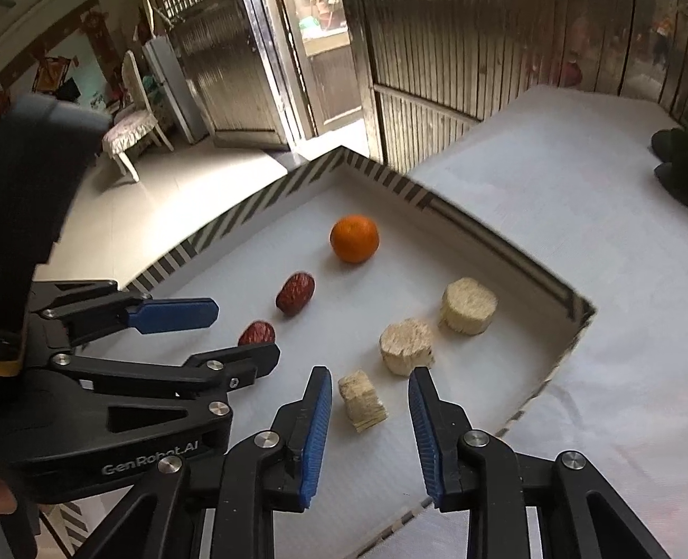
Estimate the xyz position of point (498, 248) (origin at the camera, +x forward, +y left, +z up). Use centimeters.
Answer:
(17.3, -8.9, 1.9)

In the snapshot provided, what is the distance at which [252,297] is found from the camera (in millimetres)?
220

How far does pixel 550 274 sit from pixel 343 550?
0.583ft

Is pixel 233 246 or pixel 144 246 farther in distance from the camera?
pixel 144 246

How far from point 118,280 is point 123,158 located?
1225 mm

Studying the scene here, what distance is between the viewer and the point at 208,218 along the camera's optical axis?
5.283 feet

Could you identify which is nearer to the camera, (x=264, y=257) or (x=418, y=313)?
(x=418, y=313)

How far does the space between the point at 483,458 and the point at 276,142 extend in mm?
2049

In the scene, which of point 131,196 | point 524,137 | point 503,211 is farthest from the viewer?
point 131,196

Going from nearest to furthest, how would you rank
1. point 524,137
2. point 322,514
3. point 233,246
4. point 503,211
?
point 322,514
point 503,211
point 233,246
point 524,137

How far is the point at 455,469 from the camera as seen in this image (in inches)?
2.37

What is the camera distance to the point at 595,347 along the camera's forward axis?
0.151 meters

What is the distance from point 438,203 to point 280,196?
12.3 centimetres

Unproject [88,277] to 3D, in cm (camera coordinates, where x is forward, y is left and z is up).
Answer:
(161.3, 163.4, 3.7)

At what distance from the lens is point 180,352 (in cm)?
20.4

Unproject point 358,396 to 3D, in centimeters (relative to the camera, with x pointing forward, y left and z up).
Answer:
(14.1, -0.6, -5.3)

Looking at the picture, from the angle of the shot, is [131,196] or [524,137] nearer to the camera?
[524,137]

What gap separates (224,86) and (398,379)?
2140mm

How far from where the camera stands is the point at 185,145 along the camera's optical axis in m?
2.330

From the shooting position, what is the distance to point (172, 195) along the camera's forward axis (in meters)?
1.870

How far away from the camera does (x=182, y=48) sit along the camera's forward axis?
5.115 ft

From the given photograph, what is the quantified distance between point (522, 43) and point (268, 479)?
2.434 ft

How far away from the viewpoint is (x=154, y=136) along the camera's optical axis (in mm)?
2352
